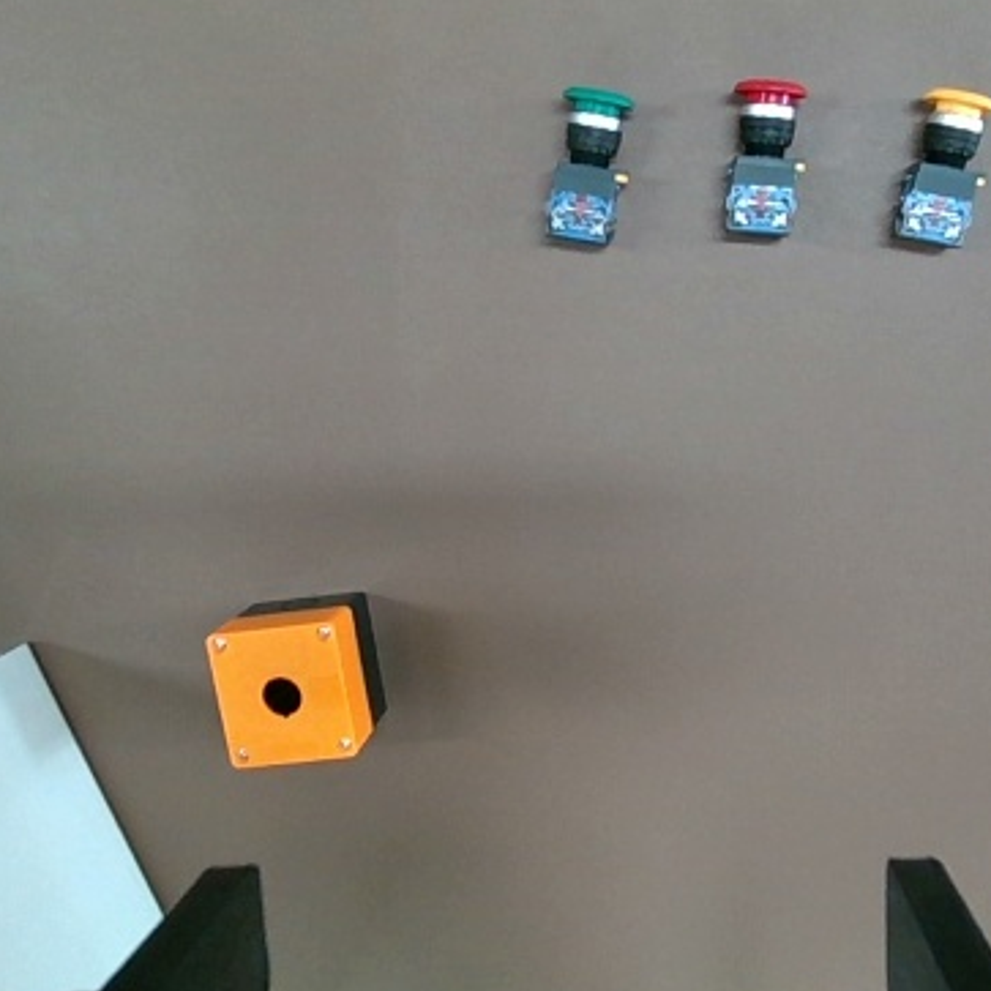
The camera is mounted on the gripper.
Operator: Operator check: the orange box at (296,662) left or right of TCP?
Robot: It's left for the orange box at (296,662).
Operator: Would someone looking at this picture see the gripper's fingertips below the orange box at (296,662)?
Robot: Yes.
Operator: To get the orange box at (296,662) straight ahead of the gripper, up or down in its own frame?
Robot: It's down in the gripper's frame.
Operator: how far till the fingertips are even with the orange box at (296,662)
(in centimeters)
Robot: About 40.3 cm, forward only.
